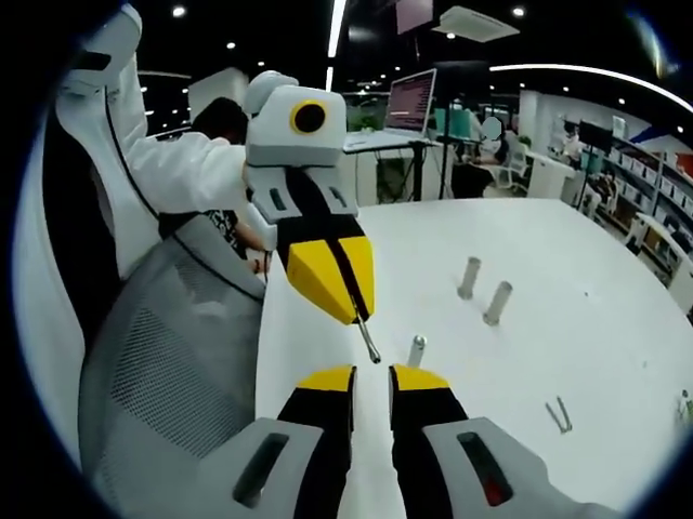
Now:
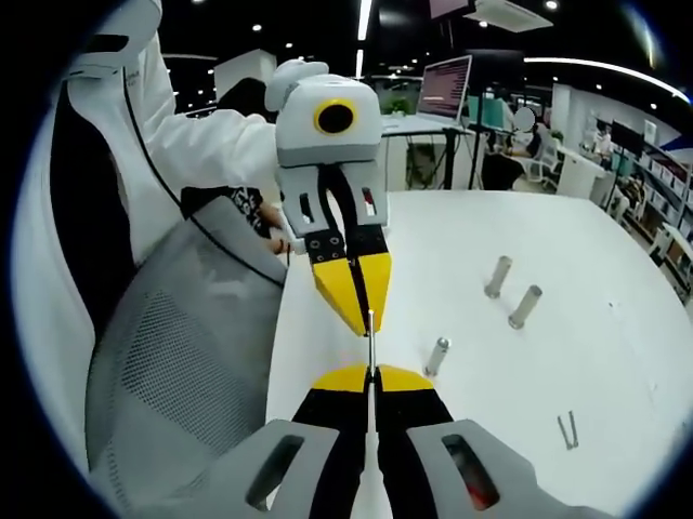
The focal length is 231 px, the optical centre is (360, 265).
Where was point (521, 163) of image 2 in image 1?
[490, 171]
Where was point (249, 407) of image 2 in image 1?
[238, 420]
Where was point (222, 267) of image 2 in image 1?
[203, 287]
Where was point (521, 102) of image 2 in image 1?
[488, 110]
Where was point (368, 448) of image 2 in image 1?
[354, 446]
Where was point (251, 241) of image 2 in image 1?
[230, 258]
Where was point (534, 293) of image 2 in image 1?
[505, 289]
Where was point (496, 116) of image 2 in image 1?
[463, 126]
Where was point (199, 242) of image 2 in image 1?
[180, 260]
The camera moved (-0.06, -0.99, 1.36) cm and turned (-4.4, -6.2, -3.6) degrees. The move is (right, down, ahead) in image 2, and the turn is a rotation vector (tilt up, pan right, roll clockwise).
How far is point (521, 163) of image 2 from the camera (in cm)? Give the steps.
Same point in image 1: (490, 171)
Lens distortion: too large to triangulate
Estimated depth: about 176.3 cm
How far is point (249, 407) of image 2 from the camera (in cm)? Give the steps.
Same point in image 1: (238, 420)
Lens distortion: too large to triangulate
Estimated depth: about 21.2 cm
